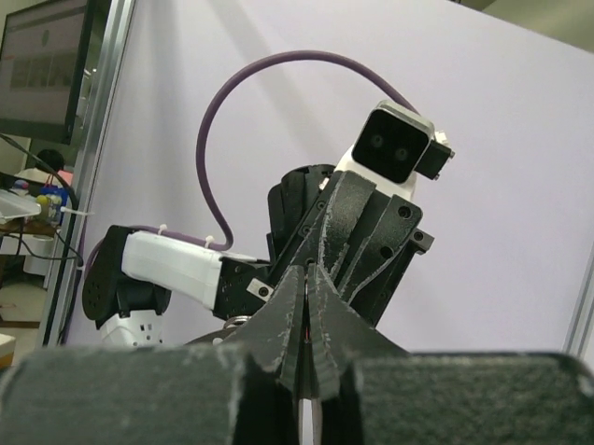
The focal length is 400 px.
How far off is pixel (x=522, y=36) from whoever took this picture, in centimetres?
76.4 cm
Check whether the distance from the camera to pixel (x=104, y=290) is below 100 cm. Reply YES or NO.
YES
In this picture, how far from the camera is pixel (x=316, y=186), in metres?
0.327 m
